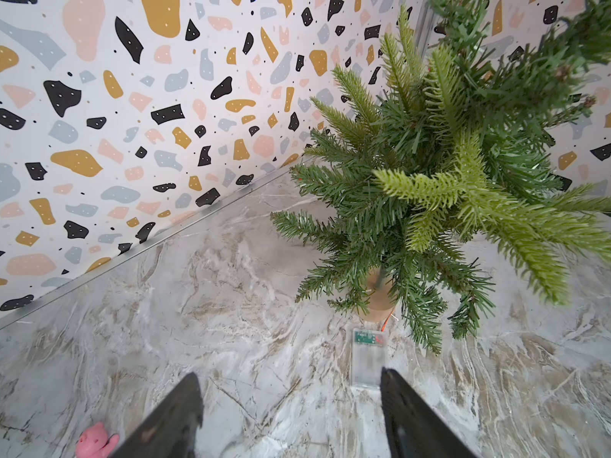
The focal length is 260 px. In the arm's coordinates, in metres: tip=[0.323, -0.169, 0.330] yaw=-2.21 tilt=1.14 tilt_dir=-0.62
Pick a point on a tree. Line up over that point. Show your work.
Tree: pixel (446, 175)
Spot straight below the gripper: (303, 437)
Error right in the picture: about 0.090 m
Error up in the picture: about 0.100 m
Picture right, in the arm's axes = (cos(yaw), sin(yaw)) = (cos(-2.21), sin(-2.21)) = (-0.597, -0.803)
Picture up, in the arm's axes = (-sin(yaw), cos(yaw)) = (0.803, -0.597)
Move = error right * picture right + error up * picture up = 0.090 * (-0.597, -0.803) + 0.100 * (0.803, -0.597) = (0.027, -0.132) m
New position = tip + move = (0.323, -0.169) + (0.027, -0.132) = (0.350, -0.301) m
Length of the move = sqrt(0.027^2 + (-0.132)^2) = 0.135 m
Already lined up (within 0.02 m)? 0.135 >= 0.02, so no
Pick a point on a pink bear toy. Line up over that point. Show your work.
Pink bear toy: pixel (92, 437)
Spot straight below the gripper: (303, 437)
Error right in the picture: about -0.272 m
Error up in the picture: about 0.000 m
Picture right, in the arm's axes = (cos(yaw), sin(yaw)) = (cos(-2.21), sin(-2.21)) = (-0.597, -0.803)
Picture up, in the arm's axes = (-sin(yaw), cos(yaw)) = (0.803, -0.597)
Move = error right * picture right + error up * picture up = -0.272 * (-0.597, -0.803) + 0.000 * (0.803, -0.597) = (0.162, 0.218) m
New position = tip + move = (0.323, -0.169) + (0.162, 0.218) = (0.485, 0.049) m
Length of the move = sqrt(0.162^2 + 0.218^2) = 0.272 m
Already lined up (within 0.02 m)? 0.272 >= 0.02, so no
